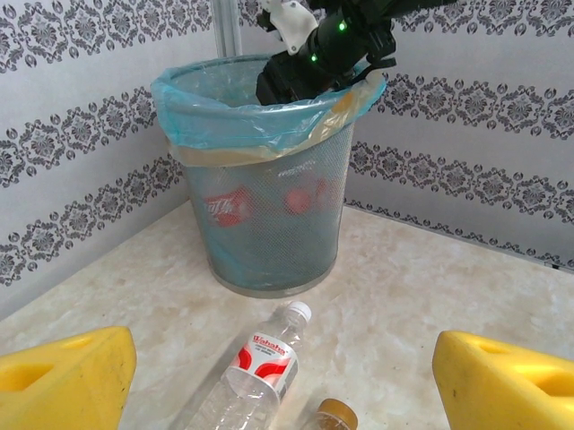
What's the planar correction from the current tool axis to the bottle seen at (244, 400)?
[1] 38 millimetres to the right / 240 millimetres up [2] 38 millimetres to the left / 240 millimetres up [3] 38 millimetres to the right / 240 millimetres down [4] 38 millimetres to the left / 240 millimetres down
4
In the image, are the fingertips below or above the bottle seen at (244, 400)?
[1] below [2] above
2
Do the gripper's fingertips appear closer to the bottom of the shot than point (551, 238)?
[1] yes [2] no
1
